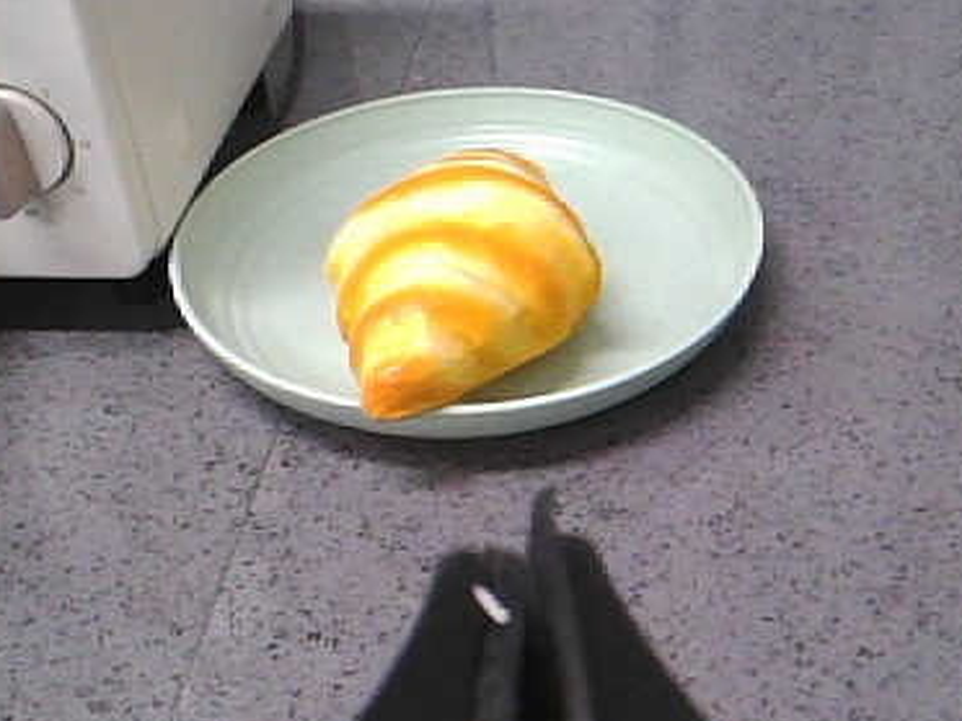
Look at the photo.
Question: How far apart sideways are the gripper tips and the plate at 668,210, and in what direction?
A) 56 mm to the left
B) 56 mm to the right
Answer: B) 56 mm to the right

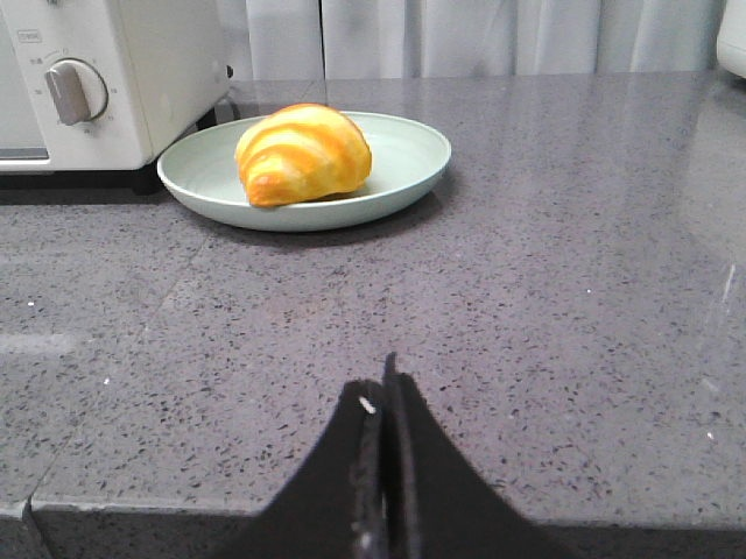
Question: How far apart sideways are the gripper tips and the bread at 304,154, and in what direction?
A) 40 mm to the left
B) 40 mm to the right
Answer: A) 40 mm to the left

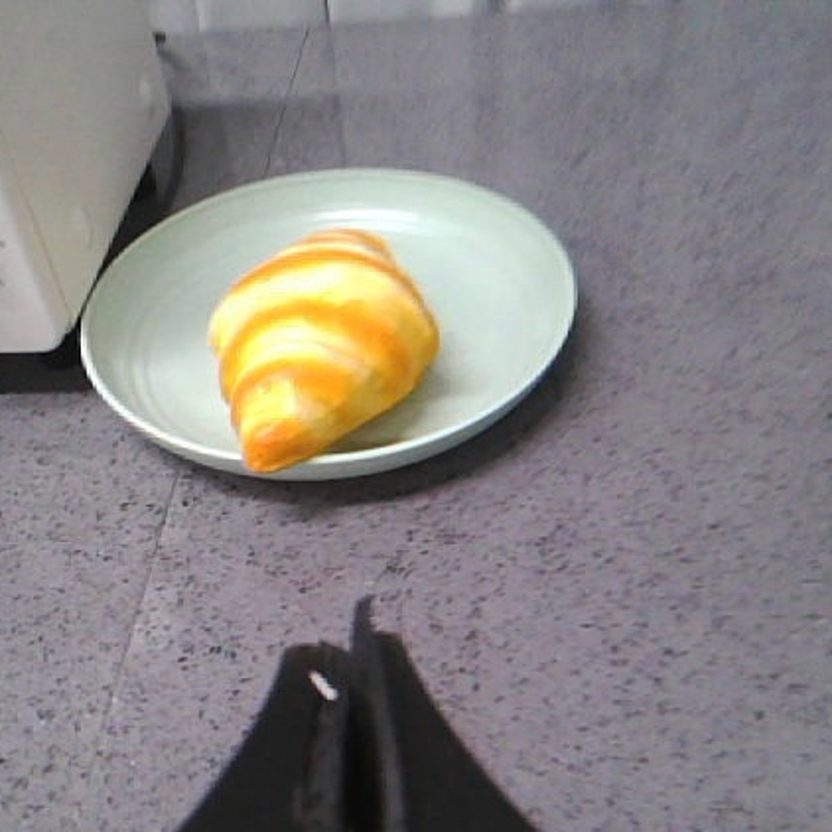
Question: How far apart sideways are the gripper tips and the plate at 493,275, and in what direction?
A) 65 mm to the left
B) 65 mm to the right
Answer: B) 65 mm to the right

